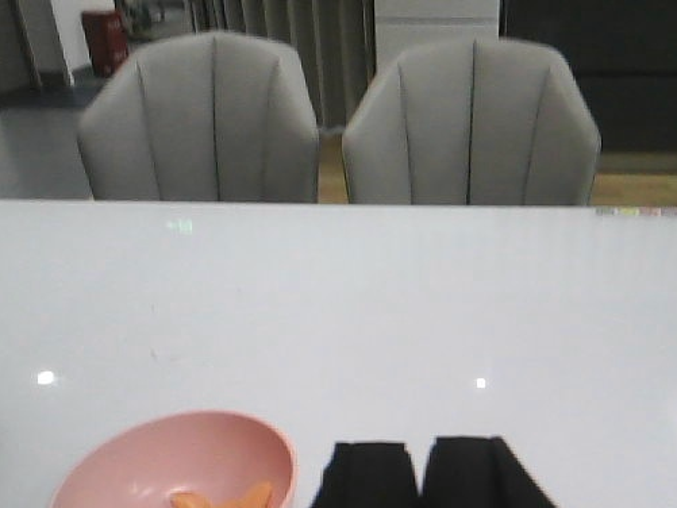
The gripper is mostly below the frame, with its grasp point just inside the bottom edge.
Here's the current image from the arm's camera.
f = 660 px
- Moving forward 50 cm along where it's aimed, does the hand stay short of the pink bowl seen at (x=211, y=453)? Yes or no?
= no
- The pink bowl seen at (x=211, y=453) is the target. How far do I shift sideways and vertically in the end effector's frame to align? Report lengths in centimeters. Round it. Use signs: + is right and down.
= (-13, 16)
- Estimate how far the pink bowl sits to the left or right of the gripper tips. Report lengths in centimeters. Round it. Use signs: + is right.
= -13
